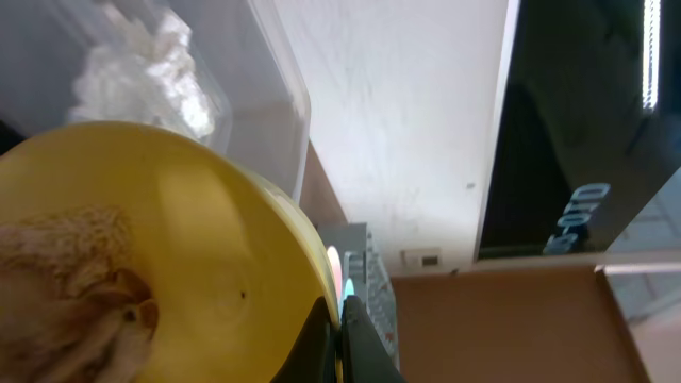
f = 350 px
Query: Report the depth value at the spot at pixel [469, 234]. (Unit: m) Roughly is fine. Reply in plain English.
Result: I'd estimate 1.05 meters.
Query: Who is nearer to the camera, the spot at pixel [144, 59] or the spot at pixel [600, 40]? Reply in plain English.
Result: The spot at pixel [144, 59], it seems.
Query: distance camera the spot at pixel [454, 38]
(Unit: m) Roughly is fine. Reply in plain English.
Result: The camera is 0.53 meters from the spot at pixel [454, 38].
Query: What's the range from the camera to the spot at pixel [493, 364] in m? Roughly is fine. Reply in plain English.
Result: 1.17 meters or so.
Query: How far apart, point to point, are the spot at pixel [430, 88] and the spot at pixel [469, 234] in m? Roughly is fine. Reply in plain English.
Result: It's about 0.59 meters.
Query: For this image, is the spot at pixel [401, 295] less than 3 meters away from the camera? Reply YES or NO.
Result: YES
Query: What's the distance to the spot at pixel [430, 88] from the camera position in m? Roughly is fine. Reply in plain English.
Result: It's roughly 0.61 meters from the lens.
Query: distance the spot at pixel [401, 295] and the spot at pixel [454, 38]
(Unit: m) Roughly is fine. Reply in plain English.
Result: That's roughly 1.04 meters.
